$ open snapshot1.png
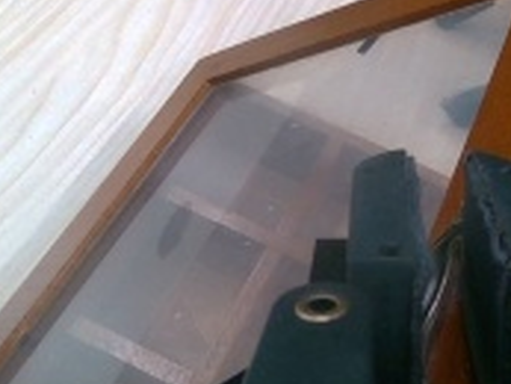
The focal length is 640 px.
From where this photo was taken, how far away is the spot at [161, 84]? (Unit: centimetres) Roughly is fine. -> 38cm.
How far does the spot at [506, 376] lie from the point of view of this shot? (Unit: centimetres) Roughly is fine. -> 8cm.
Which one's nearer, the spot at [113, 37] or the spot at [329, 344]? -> The spot at [329, 344].
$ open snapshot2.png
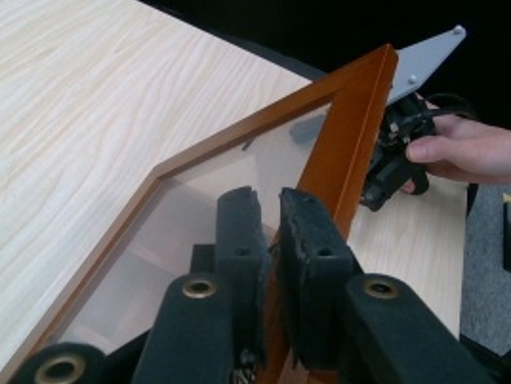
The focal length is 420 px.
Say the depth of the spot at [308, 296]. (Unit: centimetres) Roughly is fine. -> 8cm.
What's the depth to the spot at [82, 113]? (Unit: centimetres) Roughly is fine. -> 40cm.
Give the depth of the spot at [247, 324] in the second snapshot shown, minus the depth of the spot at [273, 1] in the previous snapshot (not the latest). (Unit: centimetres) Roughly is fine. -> -34cm.
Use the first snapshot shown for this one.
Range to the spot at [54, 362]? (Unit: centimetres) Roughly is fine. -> 24cm.
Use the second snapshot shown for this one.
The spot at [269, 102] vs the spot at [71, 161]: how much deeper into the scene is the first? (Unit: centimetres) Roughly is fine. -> 13cm.
